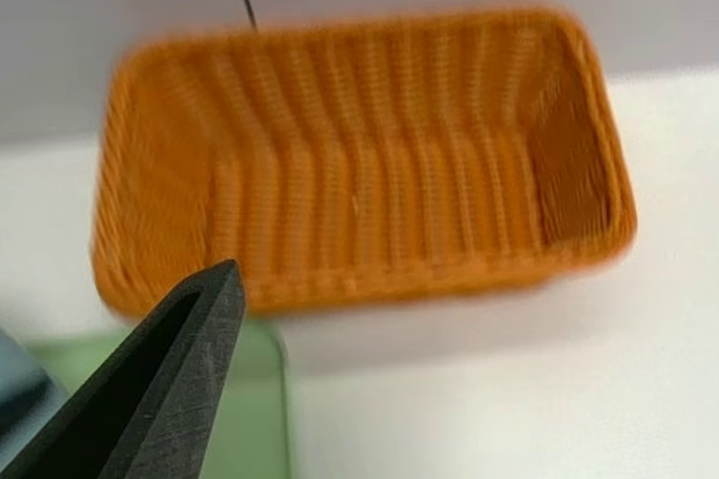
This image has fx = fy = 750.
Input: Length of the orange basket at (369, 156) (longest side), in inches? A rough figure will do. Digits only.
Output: 12
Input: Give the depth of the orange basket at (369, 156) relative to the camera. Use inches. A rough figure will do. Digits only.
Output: 21
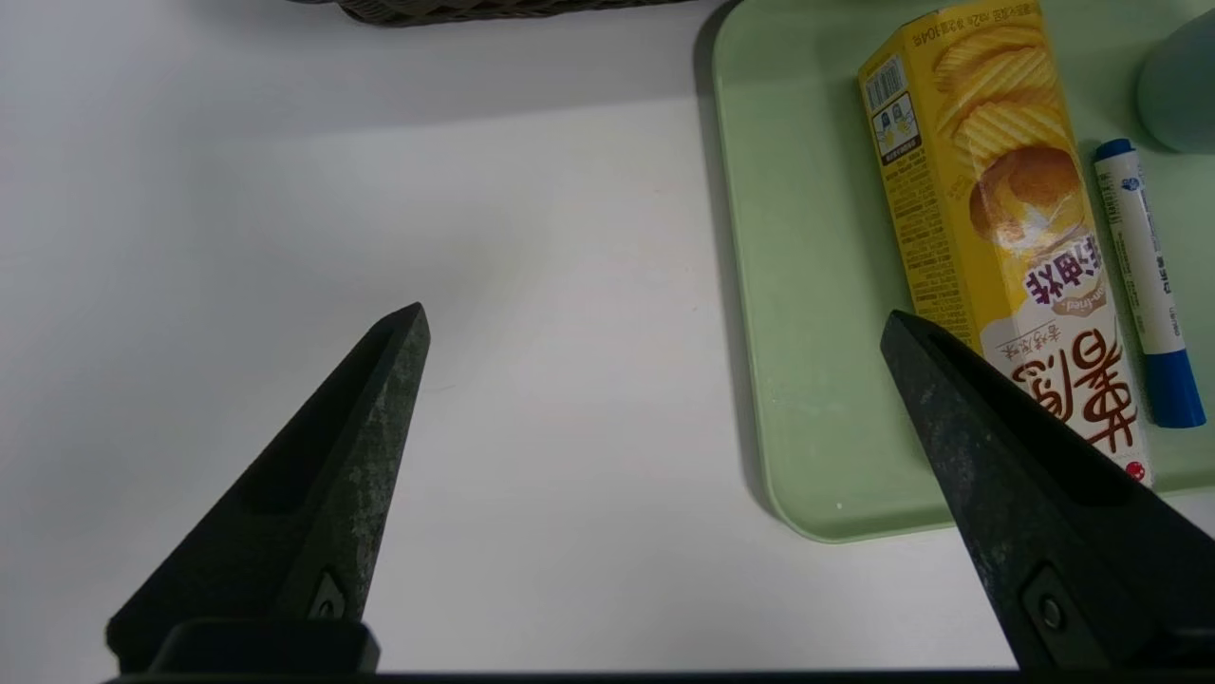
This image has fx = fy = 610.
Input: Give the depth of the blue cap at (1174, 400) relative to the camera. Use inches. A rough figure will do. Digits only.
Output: 12
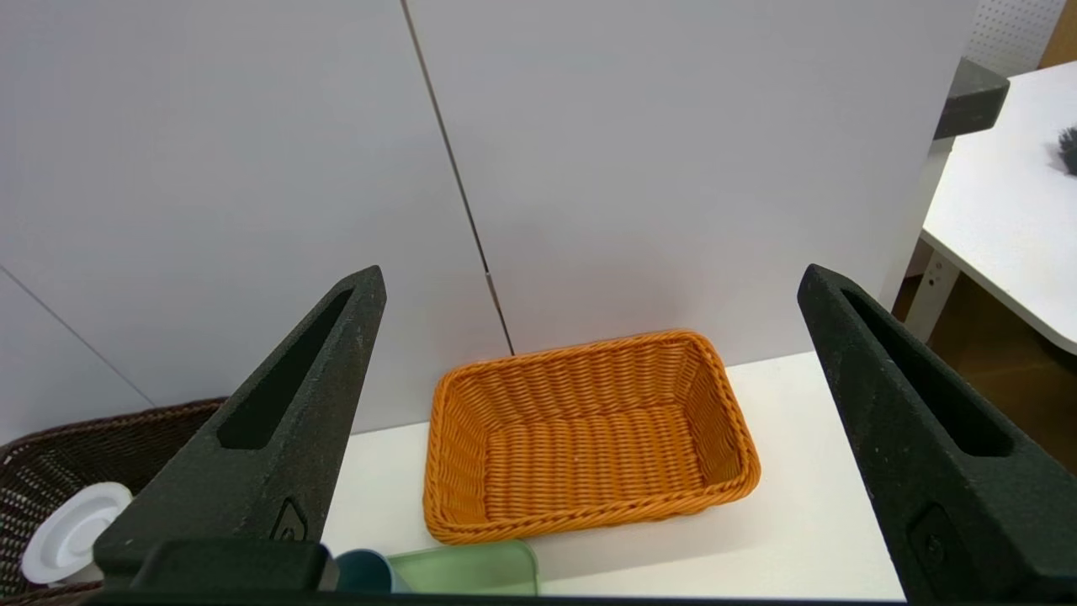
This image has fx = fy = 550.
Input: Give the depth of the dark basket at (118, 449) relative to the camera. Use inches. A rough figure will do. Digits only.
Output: 24
